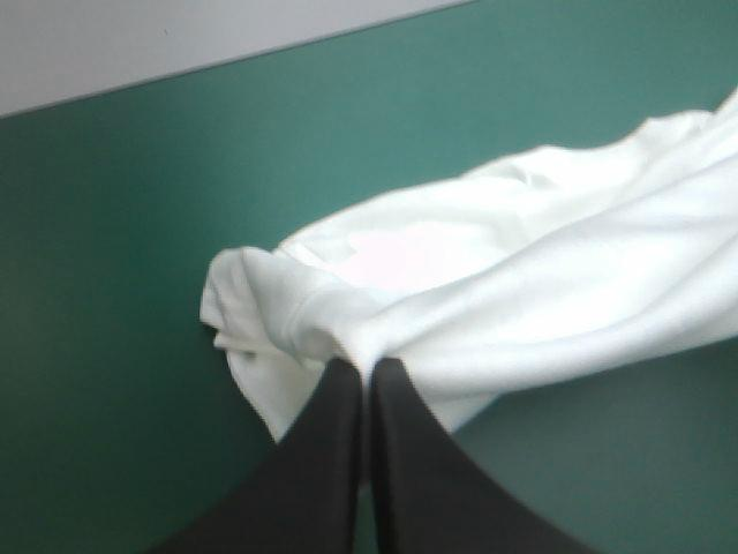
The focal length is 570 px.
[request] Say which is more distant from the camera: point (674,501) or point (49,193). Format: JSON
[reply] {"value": "point (49,193)"}
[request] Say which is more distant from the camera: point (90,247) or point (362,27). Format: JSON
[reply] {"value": "point (362,27)"}
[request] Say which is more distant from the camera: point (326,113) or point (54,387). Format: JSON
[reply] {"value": "point (326,113)"}
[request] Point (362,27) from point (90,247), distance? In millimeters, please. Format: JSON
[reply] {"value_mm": 260}
